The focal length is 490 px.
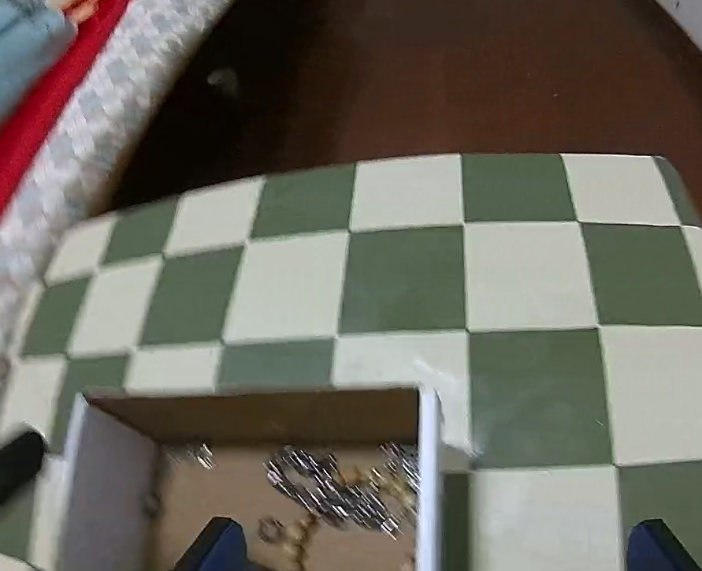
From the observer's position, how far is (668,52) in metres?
1.151

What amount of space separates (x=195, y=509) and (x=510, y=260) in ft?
0.778

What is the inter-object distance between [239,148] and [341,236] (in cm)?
95.8

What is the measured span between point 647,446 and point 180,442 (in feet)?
0.858

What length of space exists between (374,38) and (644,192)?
131.5 cm

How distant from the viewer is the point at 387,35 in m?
1.387

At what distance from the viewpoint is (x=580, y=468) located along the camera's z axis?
8.24 inches

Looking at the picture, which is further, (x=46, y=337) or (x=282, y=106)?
(x=282, y=106)

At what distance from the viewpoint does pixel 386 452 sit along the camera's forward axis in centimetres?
23.4

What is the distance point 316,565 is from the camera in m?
0.213

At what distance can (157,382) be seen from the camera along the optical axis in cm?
30.1

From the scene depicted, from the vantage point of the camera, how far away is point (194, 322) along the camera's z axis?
1.049 ft

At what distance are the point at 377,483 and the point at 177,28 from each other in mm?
846

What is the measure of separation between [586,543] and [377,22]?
1629mm

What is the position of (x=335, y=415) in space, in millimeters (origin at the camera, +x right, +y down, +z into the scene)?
(-8, 57, 210)

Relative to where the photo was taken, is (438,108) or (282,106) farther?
(282,106)

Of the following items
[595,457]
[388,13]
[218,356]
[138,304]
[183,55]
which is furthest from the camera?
[388,13]

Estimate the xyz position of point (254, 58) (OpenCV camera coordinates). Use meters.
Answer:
(-0.345, -0.767, 1.490)

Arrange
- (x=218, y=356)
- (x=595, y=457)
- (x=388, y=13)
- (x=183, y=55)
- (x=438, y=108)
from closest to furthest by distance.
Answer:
(x=595, y=457) < (x=218, y=356) < (x=183, y=55) < (x=438, y=108) < (x=388, y=13)

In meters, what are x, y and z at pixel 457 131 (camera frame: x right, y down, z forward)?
(0.224, -0.354, 1.044)

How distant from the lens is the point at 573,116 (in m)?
1.015

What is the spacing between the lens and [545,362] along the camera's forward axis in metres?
0.246

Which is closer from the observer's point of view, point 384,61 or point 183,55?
point 183,55
